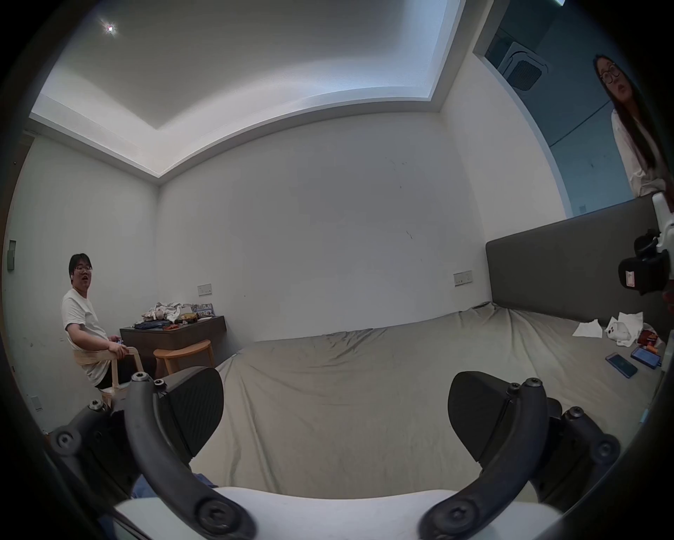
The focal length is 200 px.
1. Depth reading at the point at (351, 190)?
That's 1.47 m.
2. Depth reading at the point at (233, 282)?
That's 1.53 m.
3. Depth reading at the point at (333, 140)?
That's 1.50 m.
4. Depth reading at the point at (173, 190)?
That's 1.62 m.
